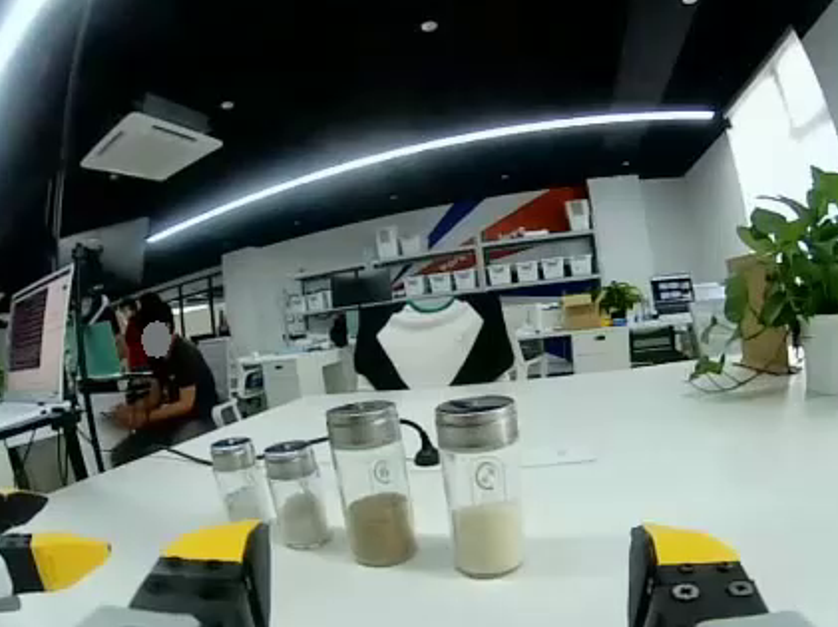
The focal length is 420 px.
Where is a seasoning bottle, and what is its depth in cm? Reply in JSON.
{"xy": [478, 432], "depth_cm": 26.0}
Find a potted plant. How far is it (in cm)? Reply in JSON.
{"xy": [620, 297], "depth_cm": 289.9}
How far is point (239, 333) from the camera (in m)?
5.28
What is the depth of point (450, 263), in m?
5.36
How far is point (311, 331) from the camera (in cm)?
565.5
